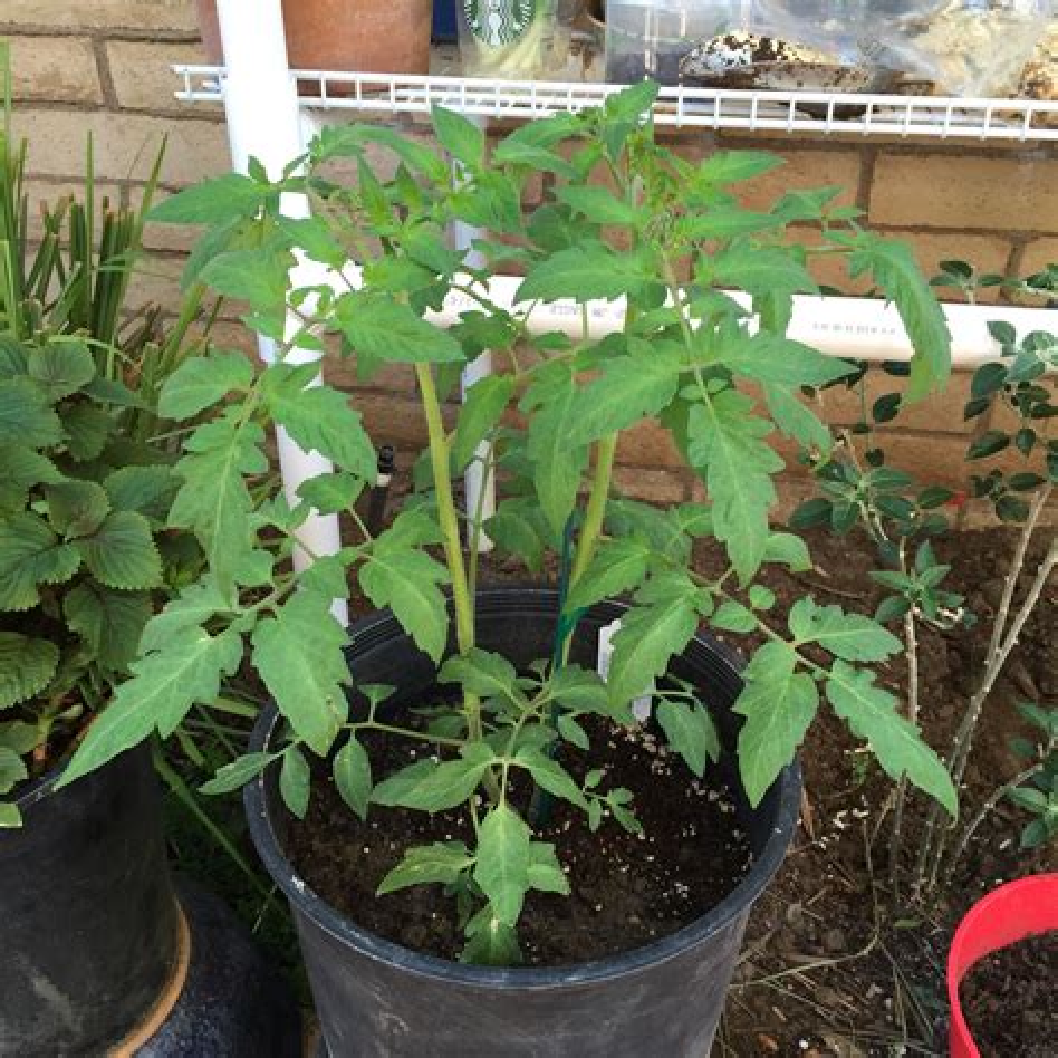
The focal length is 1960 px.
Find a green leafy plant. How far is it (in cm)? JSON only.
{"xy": [534, 460], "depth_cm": 113.9}
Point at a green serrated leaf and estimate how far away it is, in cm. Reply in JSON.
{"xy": [735, 474], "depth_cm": 99.1}
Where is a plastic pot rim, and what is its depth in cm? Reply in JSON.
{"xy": [512, 972], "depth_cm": 112.0}
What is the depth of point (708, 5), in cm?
140.2
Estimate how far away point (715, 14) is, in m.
1.402
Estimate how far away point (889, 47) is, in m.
1.382
